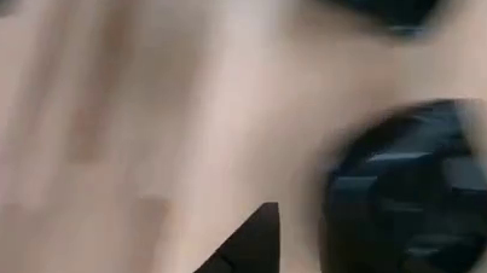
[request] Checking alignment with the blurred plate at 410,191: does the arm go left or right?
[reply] right
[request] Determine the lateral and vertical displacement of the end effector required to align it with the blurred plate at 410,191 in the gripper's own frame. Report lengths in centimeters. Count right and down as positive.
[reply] (5.6, 2.5)
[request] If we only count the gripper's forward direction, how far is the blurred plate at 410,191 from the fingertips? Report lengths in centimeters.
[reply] 6.5
